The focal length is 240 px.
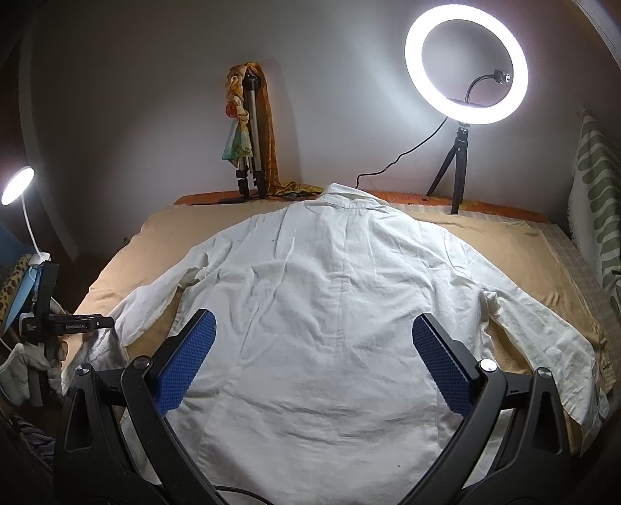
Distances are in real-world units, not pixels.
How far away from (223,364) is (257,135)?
1.518ft

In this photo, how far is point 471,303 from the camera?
241 millimetres

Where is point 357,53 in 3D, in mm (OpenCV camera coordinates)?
(98, -408, 383)

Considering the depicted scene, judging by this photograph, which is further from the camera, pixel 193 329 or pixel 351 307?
pixel 351 307

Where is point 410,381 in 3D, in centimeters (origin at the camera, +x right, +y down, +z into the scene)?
(10.4, 14.4, 20.4)

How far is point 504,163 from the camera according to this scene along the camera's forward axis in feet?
1.490

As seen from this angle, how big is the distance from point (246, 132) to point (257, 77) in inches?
5.16

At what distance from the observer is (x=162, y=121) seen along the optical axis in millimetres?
522

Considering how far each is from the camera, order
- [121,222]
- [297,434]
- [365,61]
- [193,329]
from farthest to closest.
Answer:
[121,222]
[365,61]
[297,434]
[193,329]

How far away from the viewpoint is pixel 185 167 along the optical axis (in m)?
0.608

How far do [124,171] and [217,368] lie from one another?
0.814 m

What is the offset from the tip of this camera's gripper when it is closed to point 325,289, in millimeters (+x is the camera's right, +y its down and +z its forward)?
(19, 25, 190)

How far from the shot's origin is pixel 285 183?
600 millimetres

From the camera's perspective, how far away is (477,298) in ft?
0.799

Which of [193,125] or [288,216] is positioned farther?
[193,125]

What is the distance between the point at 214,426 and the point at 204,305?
17.0cm

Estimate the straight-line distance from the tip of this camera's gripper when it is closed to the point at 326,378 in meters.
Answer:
0.136

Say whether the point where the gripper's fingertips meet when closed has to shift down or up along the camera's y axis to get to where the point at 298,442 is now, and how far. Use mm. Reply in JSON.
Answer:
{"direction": "down", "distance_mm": 147}

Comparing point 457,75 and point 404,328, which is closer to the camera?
point 404,328

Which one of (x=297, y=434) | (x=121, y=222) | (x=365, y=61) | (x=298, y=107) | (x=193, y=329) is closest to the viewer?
(x=193, y=329)

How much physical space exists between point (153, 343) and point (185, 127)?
549 mm

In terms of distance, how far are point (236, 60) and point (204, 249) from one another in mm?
441

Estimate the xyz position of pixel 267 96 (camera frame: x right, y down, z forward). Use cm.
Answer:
(-9.7, -32.4, 44.5)

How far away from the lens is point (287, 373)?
0.748ft

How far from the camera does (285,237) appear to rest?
415 millimetres

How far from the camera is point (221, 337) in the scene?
10.44 inches

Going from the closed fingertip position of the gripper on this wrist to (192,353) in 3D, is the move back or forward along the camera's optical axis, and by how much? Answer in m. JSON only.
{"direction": "back", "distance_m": 0.045}
